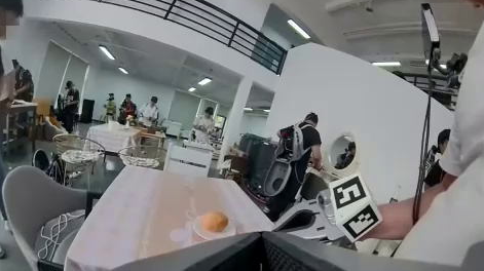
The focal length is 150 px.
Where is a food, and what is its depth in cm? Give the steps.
Position in the image: (213, 221)
Edge pixels: (200, 222), (228, 222)
Span in pixels = 228 - 200 = 28 px
Real span ~ 9.4 cm
Depth = focal length * real span / span in pixels = 150 * 9.4 / 28 = 50.4 cm
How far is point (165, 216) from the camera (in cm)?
48.4
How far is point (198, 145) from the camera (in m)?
3.384
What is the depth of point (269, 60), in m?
3.926
